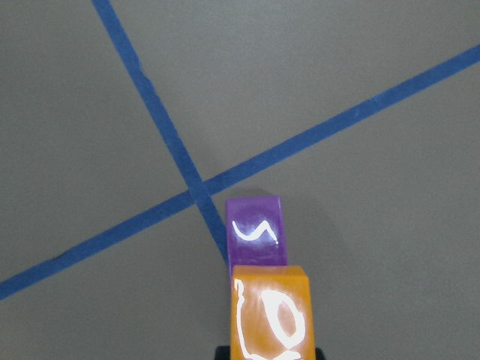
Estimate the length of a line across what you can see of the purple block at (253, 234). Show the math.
Physical size ≈ 3.0 cm
Edges: (227, 237), (283, 231)
Apparent size = √((283 − 227)² + (237 − 231)²) = 56 px
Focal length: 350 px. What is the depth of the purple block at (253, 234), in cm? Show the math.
Distance from the camera = focal length × physical size / apparent size = 350 × 3.0 / 56 = 18.8 cm
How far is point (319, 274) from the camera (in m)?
0.21
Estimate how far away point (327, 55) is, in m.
0.22
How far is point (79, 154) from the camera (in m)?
0.22
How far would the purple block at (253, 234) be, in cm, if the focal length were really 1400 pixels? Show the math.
Distance from the camera = focal length × physical size / apparent size = 1400 × 3.0 / 56 = 75.0 cm
